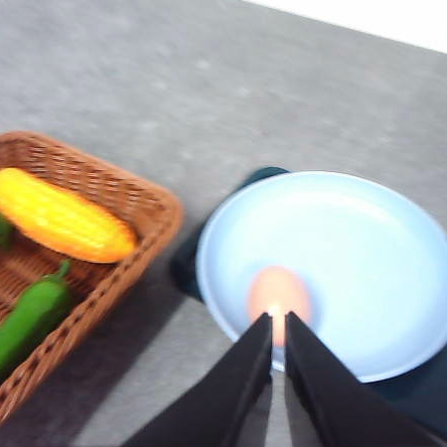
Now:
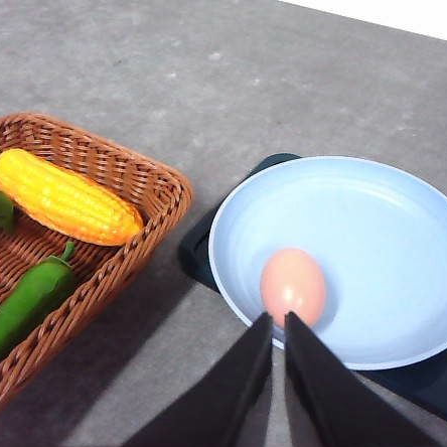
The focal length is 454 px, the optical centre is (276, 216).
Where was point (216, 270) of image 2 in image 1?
[207, 285]
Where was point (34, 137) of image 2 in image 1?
[28, 155]
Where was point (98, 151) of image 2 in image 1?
[90, 170]
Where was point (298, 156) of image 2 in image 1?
[285, 170]
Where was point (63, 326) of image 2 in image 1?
[63, 345]
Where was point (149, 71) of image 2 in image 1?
[139, 81]
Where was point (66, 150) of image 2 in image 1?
[59, 168]
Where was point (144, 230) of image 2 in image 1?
[138, 250]
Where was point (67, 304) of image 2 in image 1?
[66, 324]
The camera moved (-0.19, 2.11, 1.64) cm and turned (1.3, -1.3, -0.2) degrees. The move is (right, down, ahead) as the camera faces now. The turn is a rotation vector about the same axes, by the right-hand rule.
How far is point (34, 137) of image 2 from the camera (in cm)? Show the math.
Same point in image 1: (28, 155)
Lens distortion: small
Corrected for the turn = (28, 155) rotated by (-1.3, 1.3, 0.2) degrees = (42, 165)
Disparity in y = 165 - 137 = 28 px
Pixels from centre = 165 - 216 = -51 px
Depth = (focal length * move down - pixels from centre * move ahead) / disparity = (454 * 2.11 - (-51) * 1.64) / 28 = (957.94 - (-83.64)) / 28 = 1041.58 / 28 = 37.2 cm
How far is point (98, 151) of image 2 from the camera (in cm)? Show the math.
Same point in image 1: (90, 170)
Lens distortion: small
Corrected for the turn = (90, 170) rotated by (-1.3, 1.3, 0.2) degrees = (102, 180)
Disparity in y = 180 - 151 = 29 px
Pixels from centre = 180 - 216 = -36 px
Depth = (focal length * move down - pixels from centre * move ahead) / disparity = (454 * 2.11 - (-36) * 1.64) / 29 = (957.94 - (-59.04)) / 29 = 1016.98 / 29 = 35.1 cm
